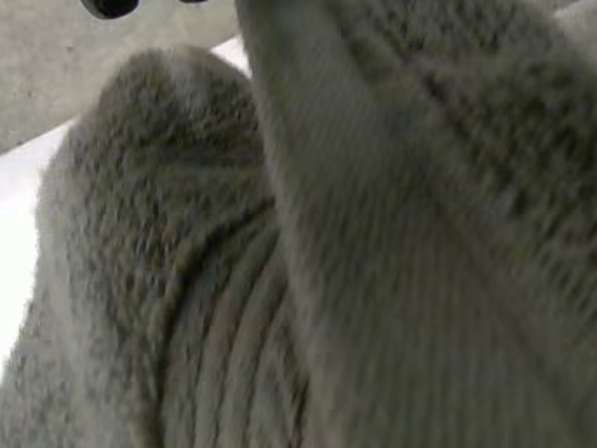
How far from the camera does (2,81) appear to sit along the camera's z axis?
0.574m

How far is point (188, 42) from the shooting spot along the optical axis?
1.974 feet

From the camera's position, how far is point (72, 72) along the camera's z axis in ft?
1.921

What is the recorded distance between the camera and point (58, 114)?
593mm
